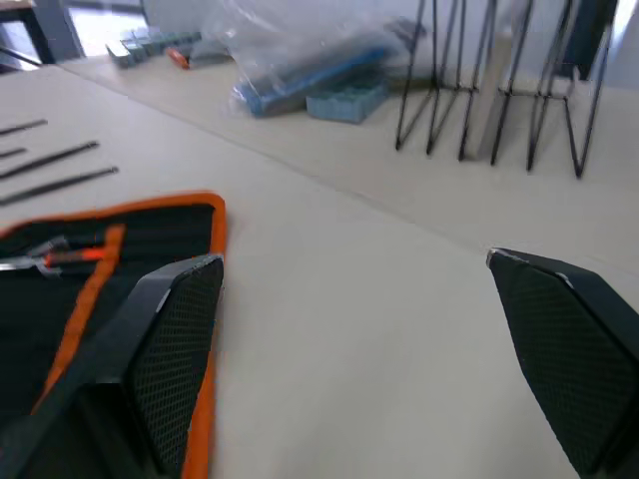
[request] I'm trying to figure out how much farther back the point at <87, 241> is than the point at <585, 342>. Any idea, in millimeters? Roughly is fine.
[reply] around 186 mm
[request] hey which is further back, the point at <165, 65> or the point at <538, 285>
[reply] the point at <165, 65>
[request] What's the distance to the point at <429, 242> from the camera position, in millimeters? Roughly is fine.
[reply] around 235 mm
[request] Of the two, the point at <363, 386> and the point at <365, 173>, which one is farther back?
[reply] the point at <365, 173>
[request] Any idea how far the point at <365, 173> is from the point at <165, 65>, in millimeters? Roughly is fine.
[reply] around 506 mm
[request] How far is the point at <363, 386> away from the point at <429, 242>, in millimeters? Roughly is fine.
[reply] around 105 mm
